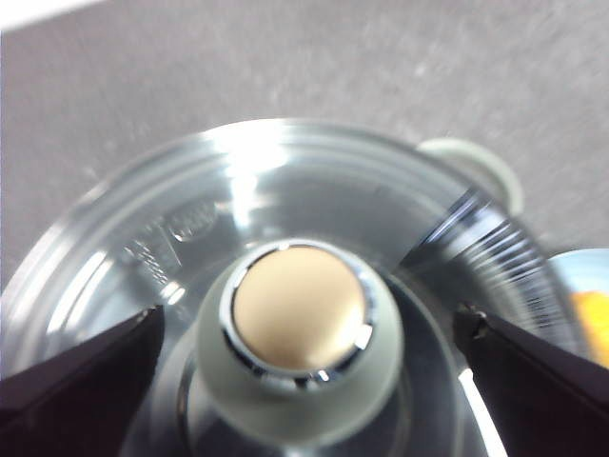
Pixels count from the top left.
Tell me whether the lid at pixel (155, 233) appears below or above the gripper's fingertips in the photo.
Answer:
In the photo, the lid at pixel (155, 233) is above the gripper's fingertips.
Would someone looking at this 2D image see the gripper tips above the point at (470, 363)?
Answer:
Yes.
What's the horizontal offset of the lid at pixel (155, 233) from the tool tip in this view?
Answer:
7.7 cm to the left, more or less.
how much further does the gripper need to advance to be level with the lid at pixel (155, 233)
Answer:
8.6 cm more.
